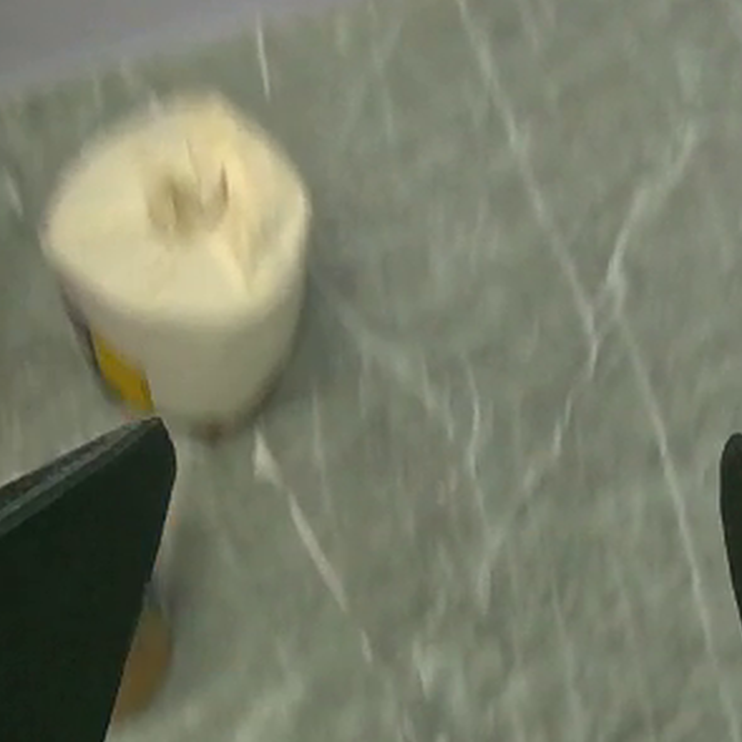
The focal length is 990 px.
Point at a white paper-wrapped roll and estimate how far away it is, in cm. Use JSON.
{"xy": [177, 222], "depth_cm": 42.7}
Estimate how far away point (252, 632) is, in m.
0.455
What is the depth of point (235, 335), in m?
0.426
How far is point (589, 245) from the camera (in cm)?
60.2
